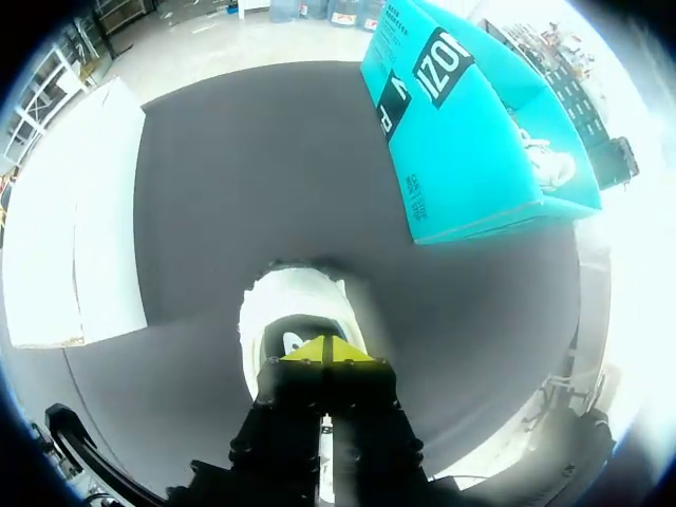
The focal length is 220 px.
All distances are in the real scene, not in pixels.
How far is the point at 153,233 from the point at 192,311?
9.6 centimetres

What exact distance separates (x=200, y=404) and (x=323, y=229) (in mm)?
236

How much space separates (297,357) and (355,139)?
23.5 cm

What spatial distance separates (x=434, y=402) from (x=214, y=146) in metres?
0.410

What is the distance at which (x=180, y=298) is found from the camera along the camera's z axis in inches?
7.28

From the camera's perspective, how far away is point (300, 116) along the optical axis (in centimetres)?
22.6

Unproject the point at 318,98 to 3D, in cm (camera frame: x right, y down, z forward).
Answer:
(-1.6, -20.1, 23.3)

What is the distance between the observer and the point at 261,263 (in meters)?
0.204

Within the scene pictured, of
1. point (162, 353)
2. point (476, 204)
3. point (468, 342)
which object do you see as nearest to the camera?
point (476, 204)

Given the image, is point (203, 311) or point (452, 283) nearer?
point (203, 311)

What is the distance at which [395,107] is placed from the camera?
19.7cm

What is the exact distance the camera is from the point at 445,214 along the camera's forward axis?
171 mm

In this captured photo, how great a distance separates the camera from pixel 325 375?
80 mm

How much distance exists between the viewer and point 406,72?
0.510ft

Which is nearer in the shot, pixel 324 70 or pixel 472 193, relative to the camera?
pixel 472 193

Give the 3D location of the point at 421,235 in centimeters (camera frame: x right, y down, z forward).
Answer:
(9.2, -2.1, 21.1)

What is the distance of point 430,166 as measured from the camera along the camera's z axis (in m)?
0.175

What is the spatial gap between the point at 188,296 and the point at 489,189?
27.1 cm

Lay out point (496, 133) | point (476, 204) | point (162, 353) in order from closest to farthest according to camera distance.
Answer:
point (496, 133), point (476, 204), point (162, 353)

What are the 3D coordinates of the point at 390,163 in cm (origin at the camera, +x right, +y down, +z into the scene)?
(7.0, -10.9, 23.9)

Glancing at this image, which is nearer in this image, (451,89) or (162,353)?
(451,89)

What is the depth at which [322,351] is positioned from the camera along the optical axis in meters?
0.096

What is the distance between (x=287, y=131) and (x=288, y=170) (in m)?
0.053
